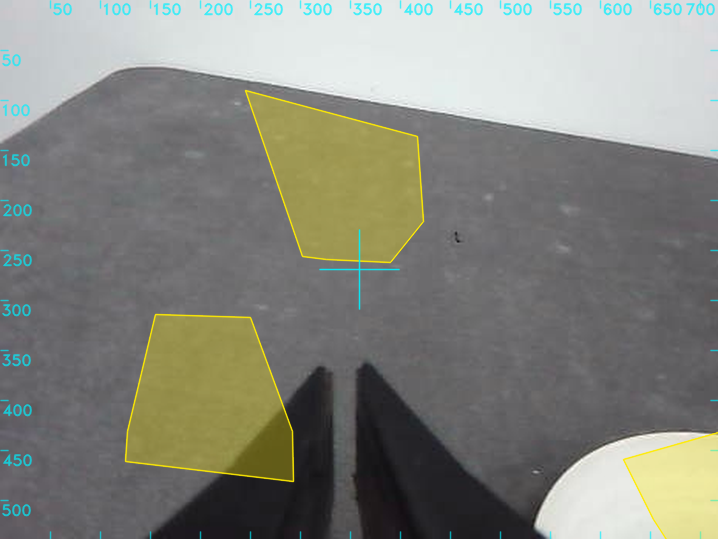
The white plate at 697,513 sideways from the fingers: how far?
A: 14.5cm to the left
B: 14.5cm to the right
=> B: 14.5cm to the right
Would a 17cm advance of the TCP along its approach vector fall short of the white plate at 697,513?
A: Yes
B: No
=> B: No
